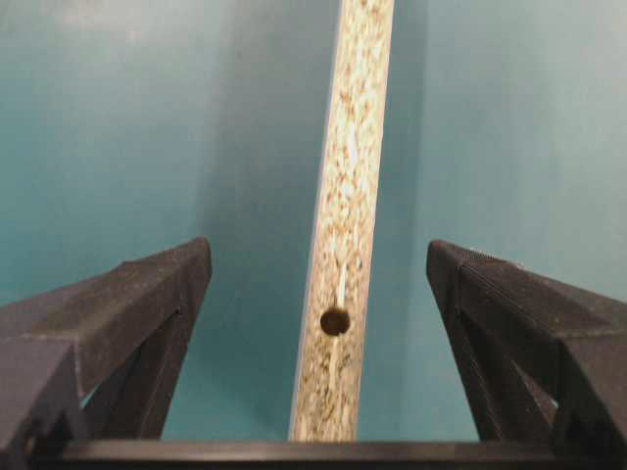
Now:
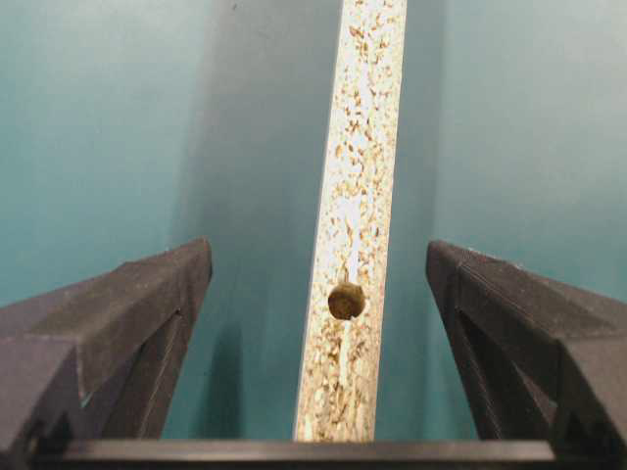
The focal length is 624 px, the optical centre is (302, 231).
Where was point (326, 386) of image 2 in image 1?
[318, 390]
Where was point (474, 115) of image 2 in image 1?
[447, 152]
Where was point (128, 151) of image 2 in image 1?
[149, 183]
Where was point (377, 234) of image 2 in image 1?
[361, 266]
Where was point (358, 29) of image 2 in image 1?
[347, 92]
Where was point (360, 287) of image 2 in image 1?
[346, 310]
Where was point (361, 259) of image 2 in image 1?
[347, 287]
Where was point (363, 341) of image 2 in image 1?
[349, 354]
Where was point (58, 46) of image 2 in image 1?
[86, 89]
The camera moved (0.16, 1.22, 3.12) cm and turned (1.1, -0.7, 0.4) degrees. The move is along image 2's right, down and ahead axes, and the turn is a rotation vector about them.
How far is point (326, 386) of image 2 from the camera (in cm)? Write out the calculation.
Match in image 1: (318, 390)
Lens distortion: small
Corrected for the turn = (318, 390) rotated by (-1.1, 0.7, -0.4) degrees = (327, 403)
Parallax in y = 403 − 386 = 17 px
Pixels from centre = 403 − 231 = 172 px
Depth = (focal length × move down − pixels from centre × move ahead) / parallax = (624 × 1.22 − 172 × 3.12) / 17 = (761.28 − 536.64) / 17 = 224.64 / 17 = 13.2 cm
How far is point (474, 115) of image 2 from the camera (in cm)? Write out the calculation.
Match in image 1: (447, 152)
Lens distortion: small
Corrected for the turn = (447, 152) rotated by (-1.1, 0.7, -0.4) degrees = (454, 163)
Parallax in y = 163 − 115 = 48 px
Pixels from centre = 163 − 231 = -68 px
Depth = (focal length × move down − pixels from centre × move ahead) / parallax = (624 × 1.22 − (-68) × 3.12) / 48 = (761.28 − (-212.16)) / 48 = 973.44 / 48 = 20.3 cm
